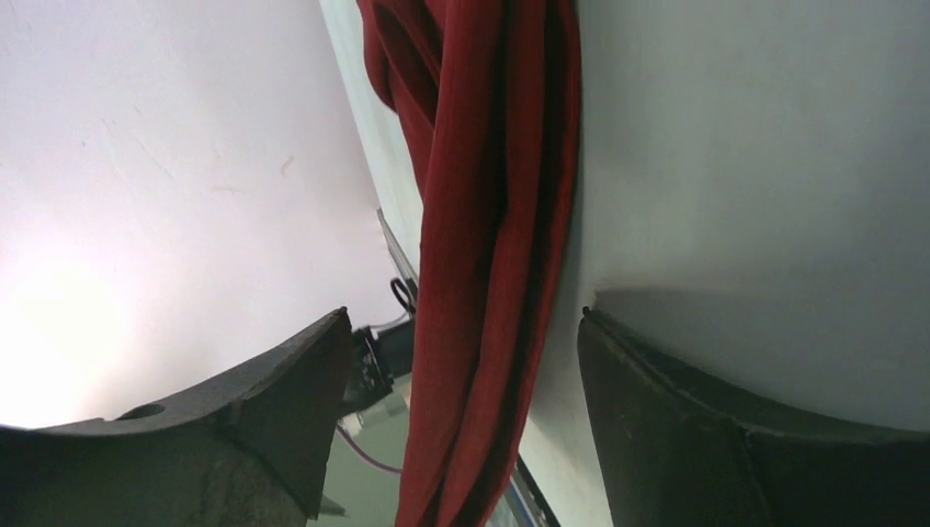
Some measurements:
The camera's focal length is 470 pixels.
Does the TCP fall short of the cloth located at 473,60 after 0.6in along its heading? Yes.
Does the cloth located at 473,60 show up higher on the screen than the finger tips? Yes.
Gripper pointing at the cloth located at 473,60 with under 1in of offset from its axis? No.
